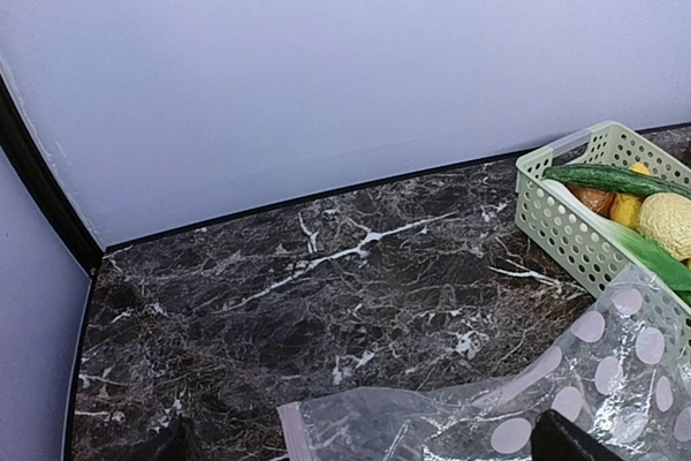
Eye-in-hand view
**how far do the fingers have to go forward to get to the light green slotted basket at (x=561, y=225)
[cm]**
27.0

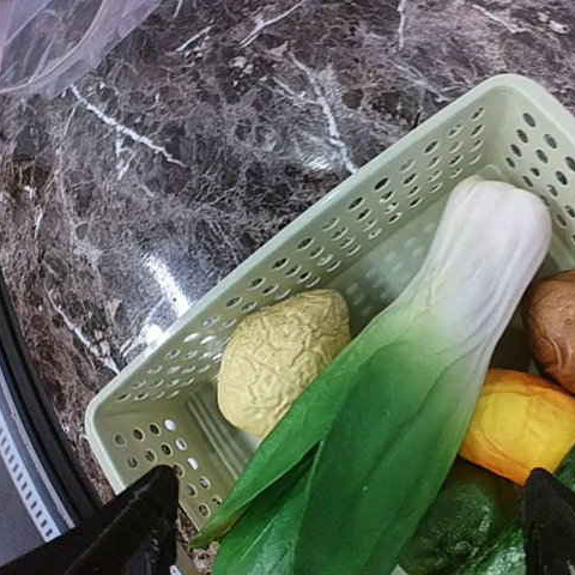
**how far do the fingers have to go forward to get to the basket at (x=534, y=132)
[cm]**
12.6

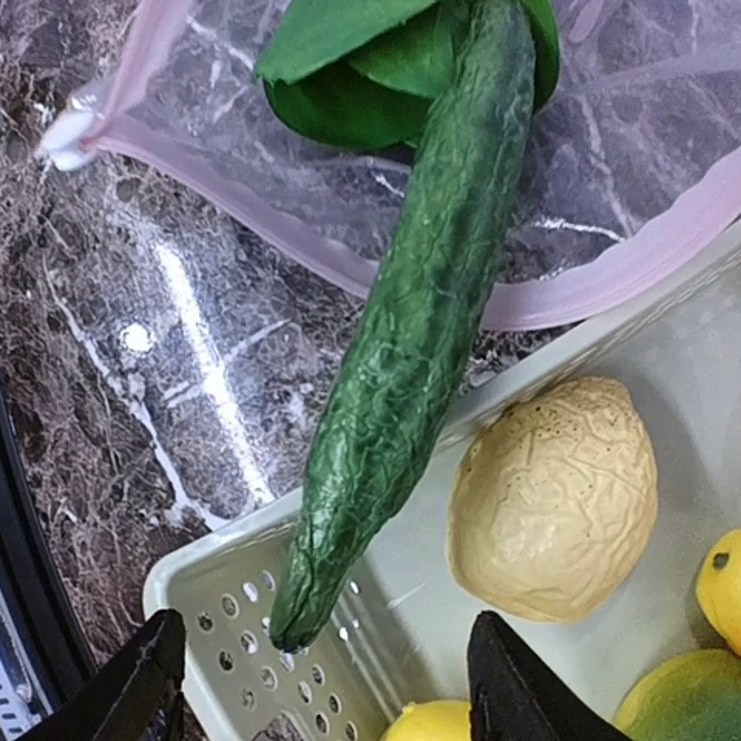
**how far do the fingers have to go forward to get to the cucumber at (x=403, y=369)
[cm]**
3.3

